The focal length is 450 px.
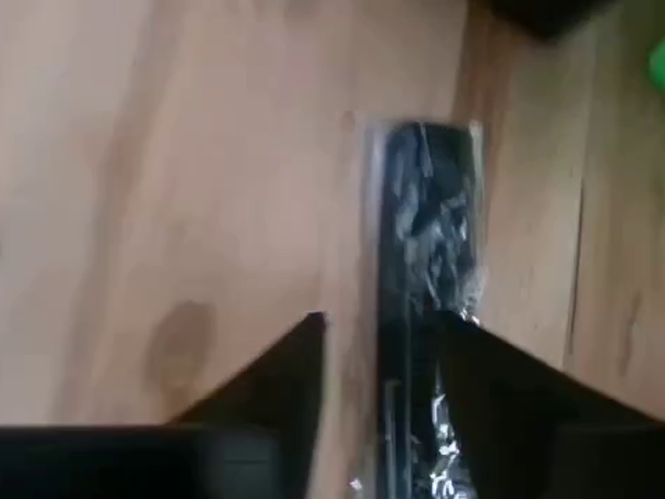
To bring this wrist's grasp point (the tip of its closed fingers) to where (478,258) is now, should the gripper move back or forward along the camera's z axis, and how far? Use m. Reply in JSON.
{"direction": "forward", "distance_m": 0.020}

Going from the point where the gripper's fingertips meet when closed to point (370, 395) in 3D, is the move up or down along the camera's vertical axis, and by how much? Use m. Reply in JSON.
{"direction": "down", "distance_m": 0.021}

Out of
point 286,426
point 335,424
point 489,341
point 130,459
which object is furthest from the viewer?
point 335,424

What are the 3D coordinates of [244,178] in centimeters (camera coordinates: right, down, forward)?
(-2.5, -2.1, 13.1)

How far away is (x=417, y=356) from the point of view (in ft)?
0.401

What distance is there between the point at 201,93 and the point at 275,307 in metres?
0.067

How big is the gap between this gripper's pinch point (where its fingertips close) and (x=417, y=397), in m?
0.026

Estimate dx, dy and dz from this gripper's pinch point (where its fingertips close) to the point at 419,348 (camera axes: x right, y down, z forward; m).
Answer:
(0.010, 0.008, 0.014)

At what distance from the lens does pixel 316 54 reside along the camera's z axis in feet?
0.453

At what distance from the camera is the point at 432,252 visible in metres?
0.125

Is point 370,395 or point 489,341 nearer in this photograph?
point 489,341

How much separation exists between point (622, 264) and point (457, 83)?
2.86 inches

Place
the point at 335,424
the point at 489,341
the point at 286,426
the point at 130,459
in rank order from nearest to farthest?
the point at 130,459 → the point at 286,426 → the point at 489,341 → the point at 335,424

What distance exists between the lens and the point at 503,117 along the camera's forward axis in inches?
5.36

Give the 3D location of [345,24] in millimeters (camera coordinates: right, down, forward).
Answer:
(4, -70, 140)

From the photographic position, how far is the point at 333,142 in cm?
13.4

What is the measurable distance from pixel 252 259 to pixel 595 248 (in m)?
0.100

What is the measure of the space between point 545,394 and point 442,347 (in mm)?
34

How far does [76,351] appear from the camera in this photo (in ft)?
0.404

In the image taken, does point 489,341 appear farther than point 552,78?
No

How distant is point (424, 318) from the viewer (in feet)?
0.405

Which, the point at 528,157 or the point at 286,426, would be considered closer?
the point at 286,426

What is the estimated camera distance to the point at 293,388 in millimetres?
67

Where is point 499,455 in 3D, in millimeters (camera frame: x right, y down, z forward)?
(27, 33, 72)

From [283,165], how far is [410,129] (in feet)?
0.127

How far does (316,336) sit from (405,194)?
2.19 inches

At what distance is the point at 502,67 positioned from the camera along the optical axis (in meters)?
0.139
